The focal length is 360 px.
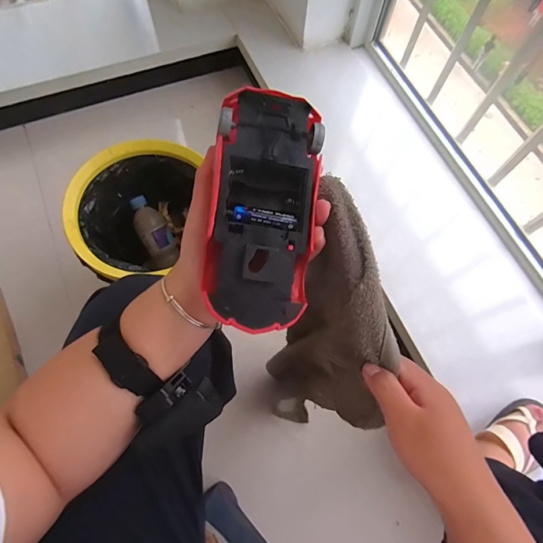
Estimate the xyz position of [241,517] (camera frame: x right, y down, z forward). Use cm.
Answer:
(-5.2, 41.9, 61.7)

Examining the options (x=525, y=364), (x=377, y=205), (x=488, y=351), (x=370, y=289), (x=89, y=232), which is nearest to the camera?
(x=370, y=289)

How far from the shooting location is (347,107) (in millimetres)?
1140

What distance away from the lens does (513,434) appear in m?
0.59

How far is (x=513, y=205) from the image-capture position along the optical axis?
916 millimetres

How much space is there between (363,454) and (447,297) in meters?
0.60

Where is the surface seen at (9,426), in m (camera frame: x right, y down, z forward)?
(-0.201, 0.119, 0.278)

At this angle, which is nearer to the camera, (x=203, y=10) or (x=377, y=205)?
(x=203, y=10)

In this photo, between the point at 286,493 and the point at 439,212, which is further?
the point at 439,212

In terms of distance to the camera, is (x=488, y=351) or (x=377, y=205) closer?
(x=488, y=351)

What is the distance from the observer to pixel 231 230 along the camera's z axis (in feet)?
0.84

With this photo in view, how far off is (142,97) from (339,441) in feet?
3.25

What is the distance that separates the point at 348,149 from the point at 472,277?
587 millimetres

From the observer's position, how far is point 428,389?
0.25m

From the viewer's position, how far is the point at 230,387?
18.96 inches

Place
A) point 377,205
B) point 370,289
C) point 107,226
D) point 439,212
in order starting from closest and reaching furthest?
point 370,289, point 107,226, point 439,212, point 377,205

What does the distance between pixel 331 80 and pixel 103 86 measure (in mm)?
637

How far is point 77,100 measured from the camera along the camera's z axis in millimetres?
947

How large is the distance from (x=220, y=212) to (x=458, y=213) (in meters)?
0.95

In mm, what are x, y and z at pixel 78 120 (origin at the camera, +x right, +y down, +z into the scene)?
(-518, -406, 972)

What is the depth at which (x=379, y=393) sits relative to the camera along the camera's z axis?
252 mm

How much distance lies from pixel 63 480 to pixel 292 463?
1.894 feet

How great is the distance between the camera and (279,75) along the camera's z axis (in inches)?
42.55
